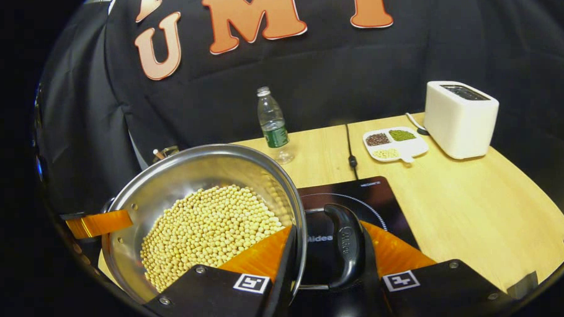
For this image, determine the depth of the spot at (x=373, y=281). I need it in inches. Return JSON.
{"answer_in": 2.5}

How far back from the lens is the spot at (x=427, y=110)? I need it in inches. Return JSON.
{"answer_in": 16.4}

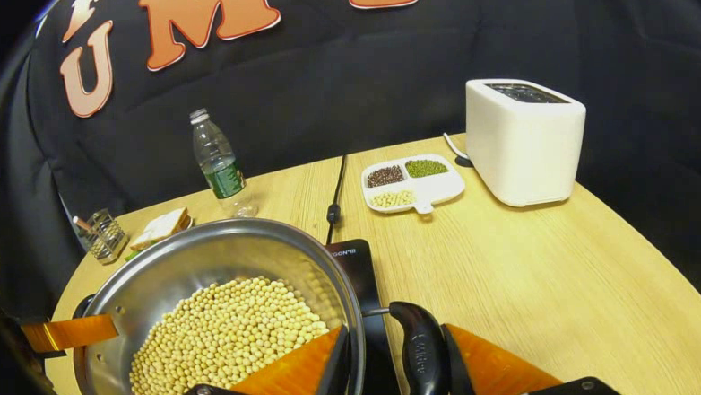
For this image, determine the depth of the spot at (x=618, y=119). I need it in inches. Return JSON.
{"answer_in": 18.5}

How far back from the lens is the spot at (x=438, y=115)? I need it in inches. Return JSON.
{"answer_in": 25.1}

